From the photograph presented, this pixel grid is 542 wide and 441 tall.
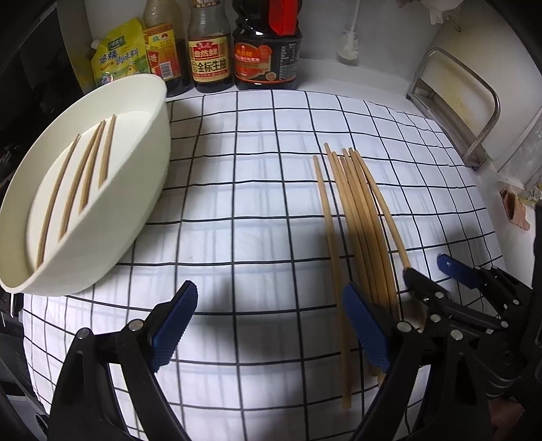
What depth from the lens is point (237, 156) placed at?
20.7 centimetres

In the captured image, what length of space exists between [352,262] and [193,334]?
0.457 ft

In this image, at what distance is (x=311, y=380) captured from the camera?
121mm

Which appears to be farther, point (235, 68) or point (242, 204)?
point (235, 68)

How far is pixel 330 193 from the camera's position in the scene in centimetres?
19.2

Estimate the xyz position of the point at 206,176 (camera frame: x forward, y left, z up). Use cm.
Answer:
(19.5, 6.3, 5.1)

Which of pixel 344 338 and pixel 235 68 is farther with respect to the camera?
pixel 235 68

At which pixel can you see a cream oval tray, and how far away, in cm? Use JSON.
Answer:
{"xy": [149, 189], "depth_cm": 14.3}

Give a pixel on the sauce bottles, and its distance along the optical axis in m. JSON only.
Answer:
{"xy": [236, 50], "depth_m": 0.211}

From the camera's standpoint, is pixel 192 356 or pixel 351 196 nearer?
pixel 192 356

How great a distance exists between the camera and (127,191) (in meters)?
0.113

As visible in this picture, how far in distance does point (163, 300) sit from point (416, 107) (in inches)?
21.95

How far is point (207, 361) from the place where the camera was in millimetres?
124

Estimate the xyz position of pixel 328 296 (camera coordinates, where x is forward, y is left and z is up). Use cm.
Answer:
(15.1, -4.5, -5.4)

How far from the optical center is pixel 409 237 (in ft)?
0.581

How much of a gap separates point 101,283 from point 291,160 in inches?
8.92

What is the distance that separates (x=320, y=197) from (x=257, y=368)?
0.509ft

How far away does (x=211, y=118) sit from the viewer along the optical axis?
23.3cm

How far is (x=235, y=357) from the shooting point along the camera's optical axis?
0.127 meters
